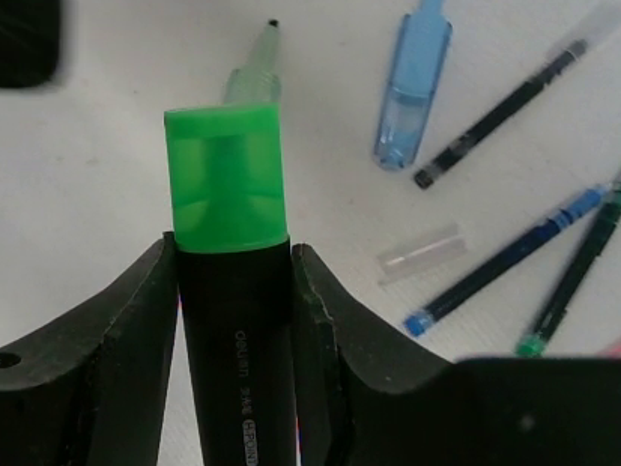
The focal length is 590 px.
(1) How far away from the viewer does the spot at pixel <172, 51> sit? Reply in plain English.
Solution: That's 31.8 centimetres.
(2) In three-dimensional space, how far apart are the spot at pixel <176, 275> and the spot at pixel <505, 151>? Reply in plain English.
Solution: I get 21.4 centimetres.
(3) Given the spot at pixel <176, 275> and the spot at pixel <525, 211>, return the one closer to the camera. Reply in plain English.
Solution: The spot at pixel <176, 275>, I think.
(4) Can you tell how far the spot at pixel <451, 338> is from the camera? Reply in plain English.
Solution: Close to 28.4 centimetres.
